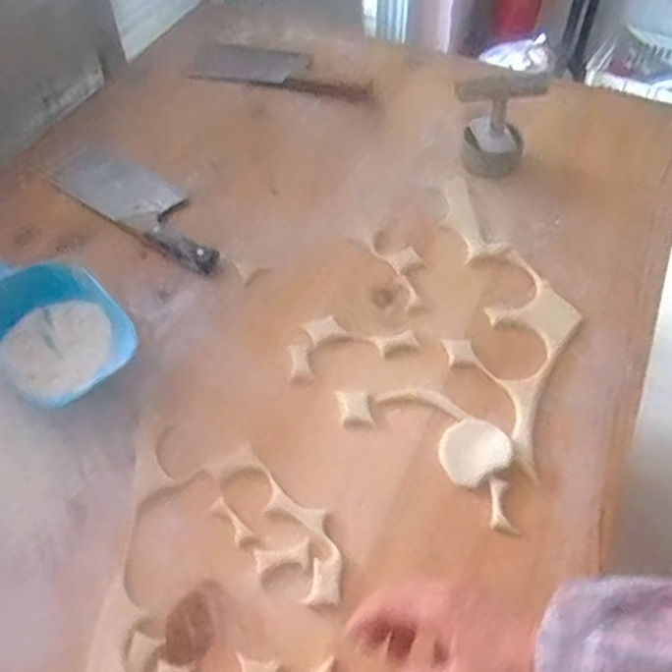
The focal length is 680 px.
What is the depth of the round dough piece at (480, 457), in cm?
59.8
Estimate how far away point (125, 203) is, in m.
0.79
